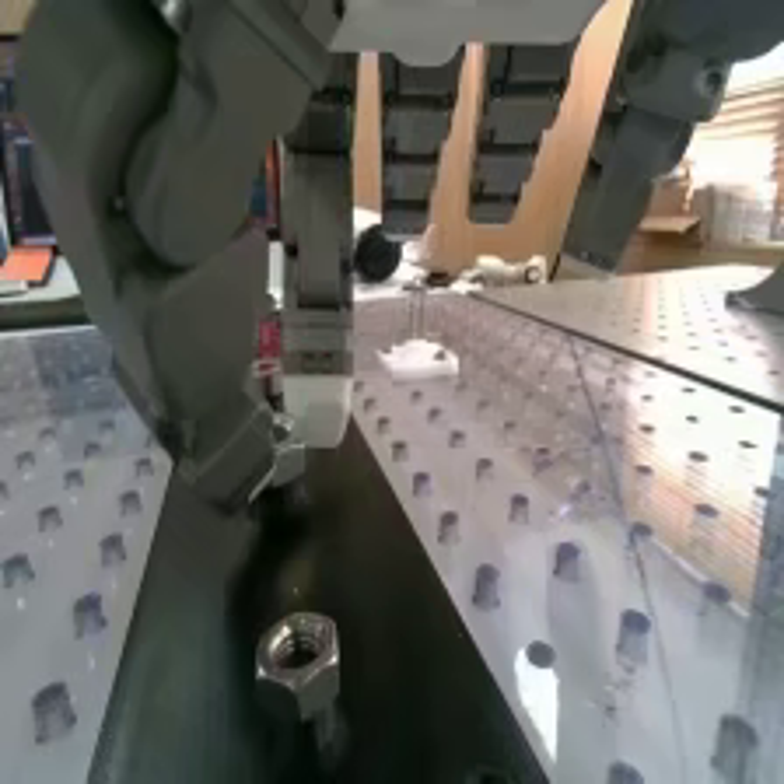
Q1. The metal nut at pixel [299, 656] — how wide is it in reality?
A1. 12 mm

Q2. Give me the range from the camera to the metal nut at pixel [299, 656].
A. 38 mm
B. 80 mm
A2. B.

